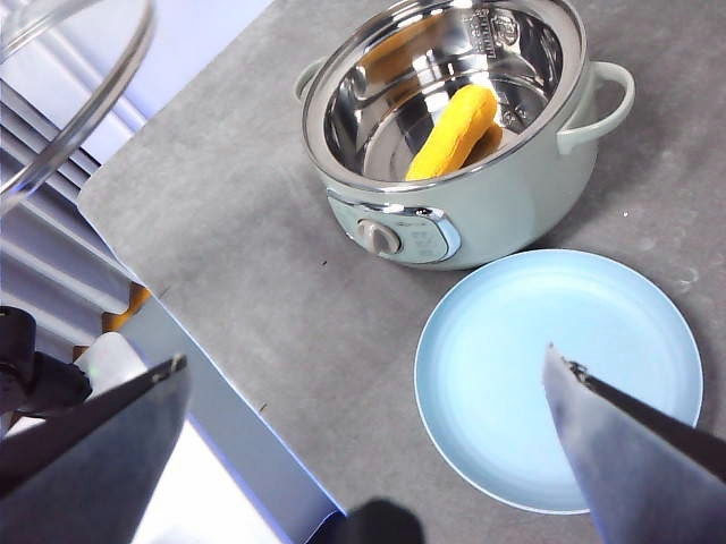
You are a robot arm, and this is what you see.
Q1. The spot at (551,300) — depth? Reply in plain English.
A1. 42.4cm, roughly.

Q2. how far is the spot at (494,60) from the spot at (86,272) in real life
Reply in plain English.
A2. About 148.5cm apart.

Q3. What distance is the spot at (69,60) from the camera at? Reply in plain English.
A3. Close to 125.6cm.

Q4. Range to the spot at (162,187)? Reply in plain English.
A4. The depth is 72.2cm.

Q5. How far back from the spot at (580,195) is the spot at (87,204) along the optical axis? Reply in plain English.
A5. Around 33.1cm, I think.

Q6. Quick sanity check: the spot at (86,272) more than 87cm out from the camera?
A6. Yes.

